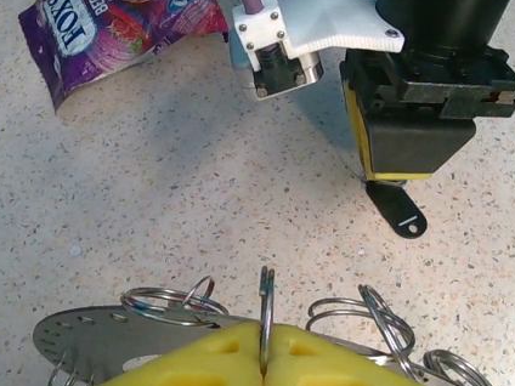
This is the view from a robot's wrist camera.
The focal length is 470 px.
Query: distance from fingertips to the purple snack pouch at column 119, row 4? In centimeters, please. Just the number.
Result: 32.8
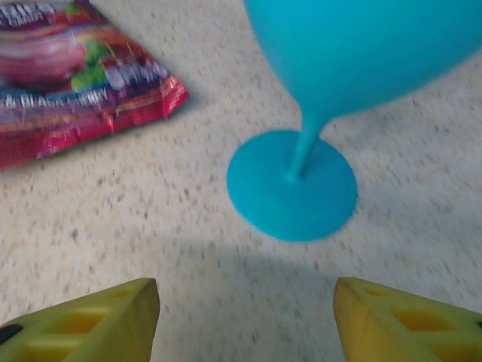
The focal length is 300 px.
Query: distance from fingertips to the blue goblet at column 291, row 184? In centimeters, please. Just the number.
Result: 8.3
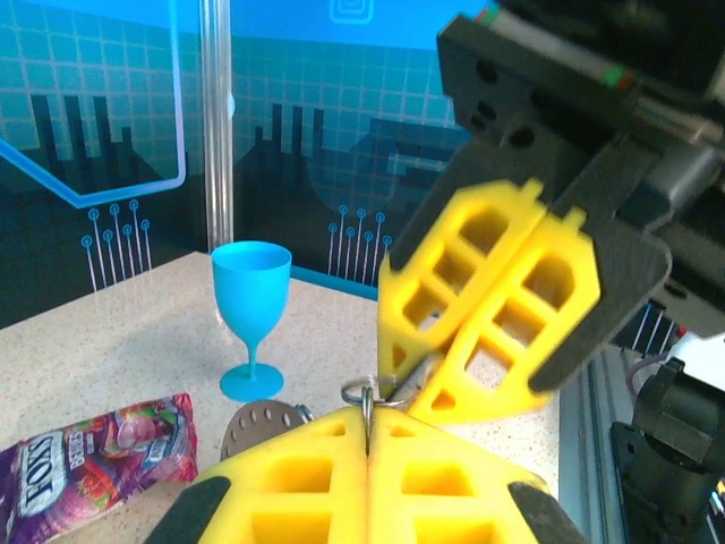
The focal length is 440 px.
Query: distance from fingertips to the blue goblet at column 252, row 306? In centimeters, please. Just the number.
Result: 37.4
